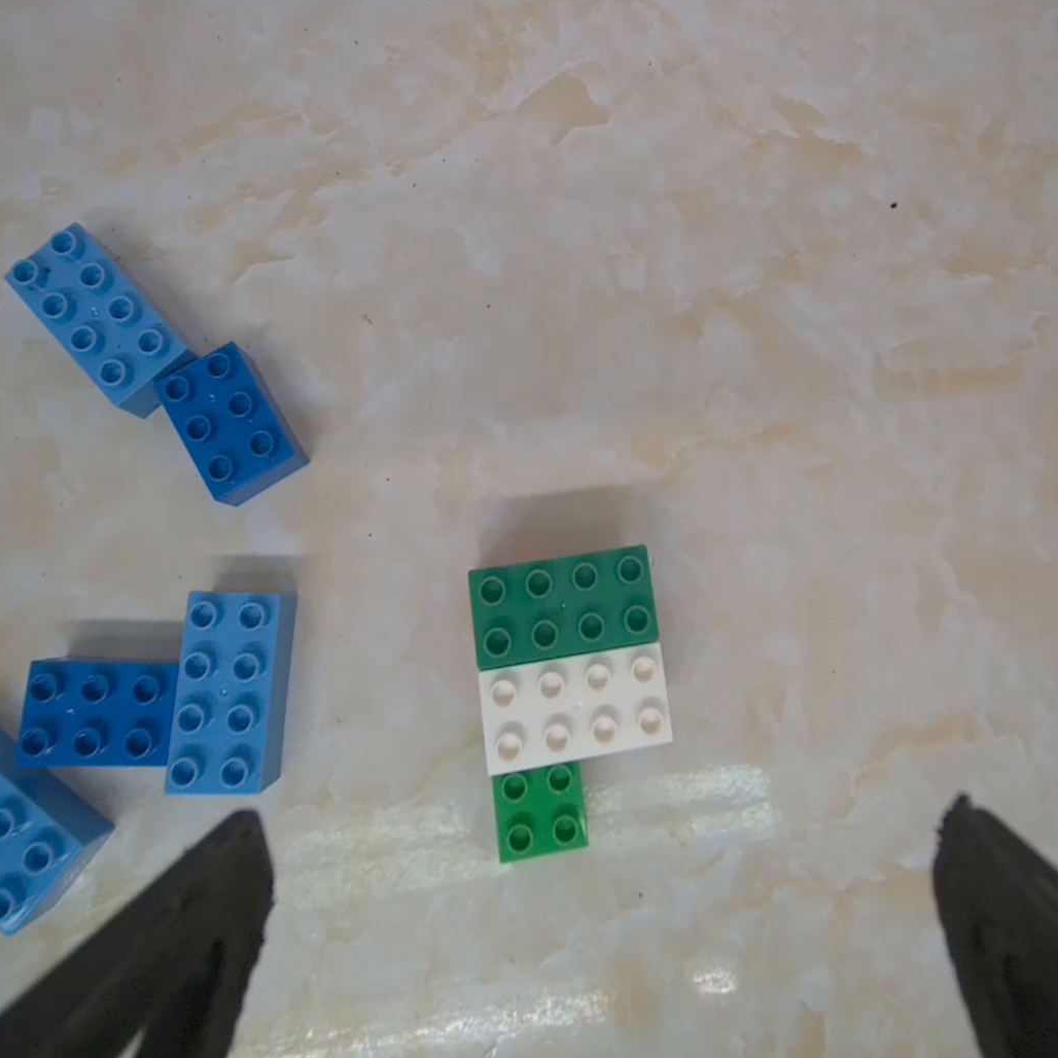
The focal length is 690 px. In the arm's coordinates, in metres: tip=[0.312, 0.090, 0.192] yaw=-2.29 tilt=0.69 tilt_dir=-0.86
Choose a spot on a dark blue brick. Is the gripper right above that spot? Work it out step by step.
Dark blue brick: pixel (222, 412)
Spot straight below the gripper: (562, 729)
Error right in the image: about -0.130 m
Error up in the image: about 0.104 m
Image right, in the arm's axes = (cos(yaw), sin(yaw)) = (cos(-2.29), sin(-2.29)) = (-0.659, -0.752)
Image up, in the arm's axes = (-sin(yaw), cos(yaw)) = (0.752, -0.659)
Move = error right * image right + error up * image up = -0.130 * (-0.659, -0.752) + 0.104 * (0.752, -0.659) = (0.164, 0.029) m
Target = tip + move = (0.312, 0.090) + (0.164, 0.029) = (0.476, 0.119) m
Length of the move = sqrt(0.164^2 + 0.029^2) = 0.167 m
Lined up (within 0.02 m)? 0.167 >= 0.02, so no
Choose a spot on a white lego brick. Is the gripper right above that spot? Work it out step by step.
White lego brick: pixel (572, 708)
Spot straight below the gripper: (562, 729)
Error right in the image: about 0.003 m
Error up in the image: about 0.007 m
Image right, in the arm's axes = (cos(yaw), sin(yaw)) = (cos(-2.29), sin(-2.29)) = (-0.659, -0.752)
Image up, in the arm's axes = (-sin(yaw), cos(yaw)) = (0.752, -0.659)
Move = error right * image right + error up * image up = 0.003 * (-0.659, -0.752) + 0.007 * (0.752, -0.659) = (0.003, -0.007) m
Target = tip + move = (0.312, 0.090) + (0.003, -0.007) = (0.315, 0.083) m
Length of the move = sqrt(0.003^2 + (-0.007)^2) = 0.008 m
Lined up (within 0.02 m)? 0.008 < 0.02, so yes
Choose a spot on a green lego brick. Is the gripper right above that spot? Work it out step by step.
Green lego brick: pixel (572, 605)
Spot straight below the gripper: (562, 729)
Error right in the image: about 0.002 m
Error up in the image: about 0.039 m
Image right, in the arm's axes = (cos(yaw), sin(yaw)) = (cos(-2.29), sin(-2.29)) = (-0.659, -0.752)
Image up, in the arm's axes = (-sin(yaw), cos(yaw)) = (0.752, -0.659)
Move = error right * image right + error up * image up = 0.002 * (-0.659, -0.752) + 0.039 * (0.752, -0.659) = (0.028, -0.027) m
Target = tip + move = (0.312, 0.090) + (0.028, -0.027) = (0.340, 0.063) m
Length of the move = sqrt(0.028^2 + (-0.027)^2) = 0.039 m
Lined up (within 0.02 m)? 0.039 >= 0.02, so no
